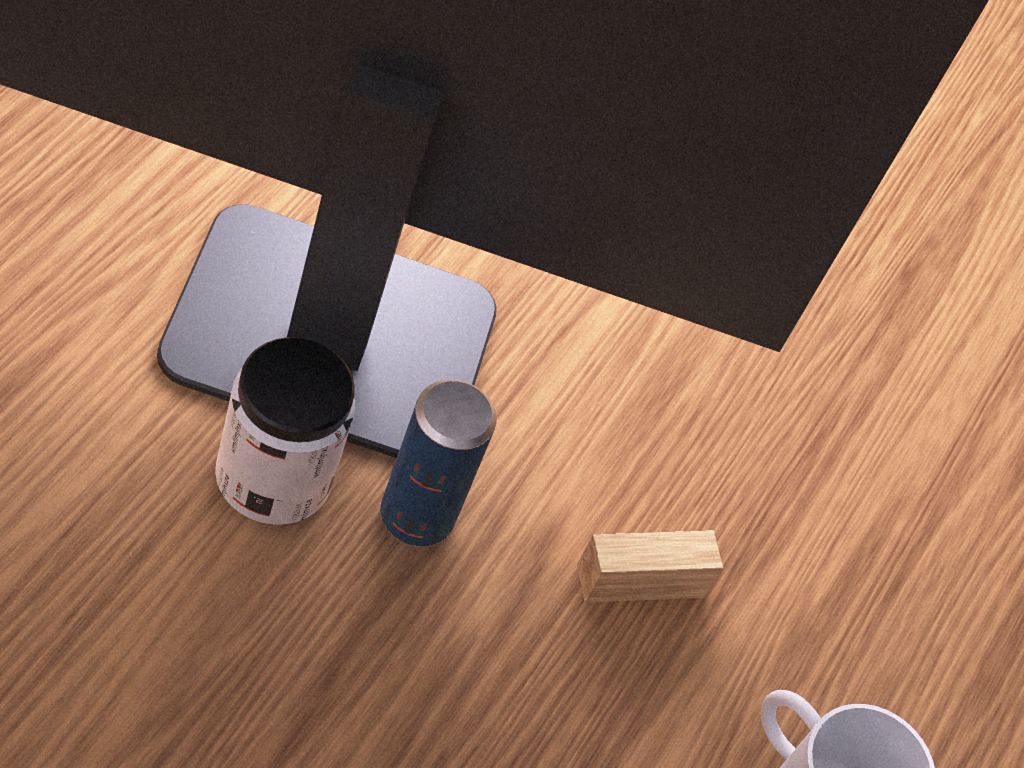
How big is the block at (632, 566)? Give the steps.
Actual size ≈ 9.8 cm
Opposite edges: (578, 569), (721, 562)
Apparent size = √((721 − 578)² + (569 − 562)²) = 143 px
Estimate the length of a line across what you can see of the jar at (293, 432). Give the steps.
Actual size ≈ 7.8 cm
Opposite edges: (226, 416), (344, 445)
Apparent size = √((344 − 226)² + (445 − 416)²) = 122 px
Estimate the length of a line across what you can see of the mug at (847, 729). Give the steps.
Actual size ≈ 9.8 cm
Opposite edges: (764, 729), (912, 729)
Apparent size = 912 − 764 = 148 px
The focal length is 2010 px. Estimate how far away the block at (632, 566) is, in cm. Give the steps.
Distance from the camera = focal length × actual size ÷ apparent size = 2010 × 9.8 ÷ 143 = 137.7 cm
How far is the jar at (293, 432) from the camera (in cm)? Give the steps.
Distance from the camera = focal length × actual size ÷ apparent size = 2010 × 7.8 ÷ 122 = 128.5 cm
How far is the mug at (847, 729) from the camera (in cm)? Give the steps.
Distance from the camera = focal length × actual size ÷ apparent size = 2010 × 9.8 ÷ 148 = 133.1 cm
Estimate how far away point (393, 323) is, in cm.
146.3
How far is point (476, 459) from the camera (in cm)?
129.1
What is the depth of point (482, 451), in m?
1.288
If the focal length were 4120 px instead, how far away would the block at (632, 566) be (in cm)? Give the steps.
Distance from the camera = focal length × actual size ÷ apparent size = 4120 × 9.8 ÷ 143 = 282.3 cm
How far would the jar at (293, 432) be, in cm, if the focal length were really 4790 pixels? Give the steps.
Distance from the camera = focal length × actual size ÷ apparent size = 4790 × 7.8 ÷ 122 = 306.2 cm
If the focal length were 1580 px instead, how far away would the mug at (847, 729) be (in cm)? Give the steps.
Distance from the camera = focal length × actual size ÷ apparent size = 1580 × 9.8 ÷ 148 = 104.6 cm
